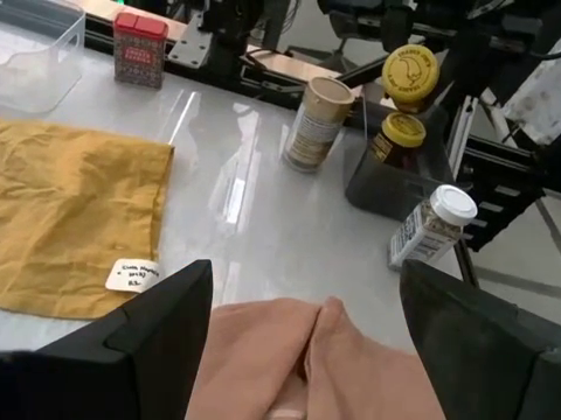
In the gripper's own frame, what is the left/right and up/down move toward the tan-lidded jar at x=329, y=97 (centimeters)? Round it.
right by 5cm, up by 3cm

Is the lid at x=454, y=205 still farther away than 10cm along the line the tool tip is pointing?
yes

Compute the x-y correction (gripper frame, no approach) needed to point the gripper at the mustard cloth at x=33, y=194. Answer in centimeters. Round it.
left by 24cm, down by 5cm

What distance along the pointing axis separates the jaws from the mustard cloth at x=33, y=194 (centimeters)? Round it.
approximately 24cm

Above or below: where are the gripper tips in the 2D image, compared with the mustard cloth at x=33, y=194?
below

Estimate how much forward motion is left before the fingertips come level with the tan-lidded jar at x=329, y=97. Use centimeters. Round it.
approximately 36cm

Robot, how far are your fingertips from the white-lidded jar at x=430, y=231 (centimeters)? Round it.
approximately 31cm

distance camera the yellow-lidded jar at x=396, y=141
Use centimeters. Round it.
approximately 42cm

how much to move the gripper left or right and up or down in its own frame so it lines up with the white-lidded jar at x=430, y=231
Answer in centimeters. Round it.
right by 15cm, down by 9cm

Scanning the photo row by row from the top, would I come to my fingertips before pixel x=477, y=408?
yes

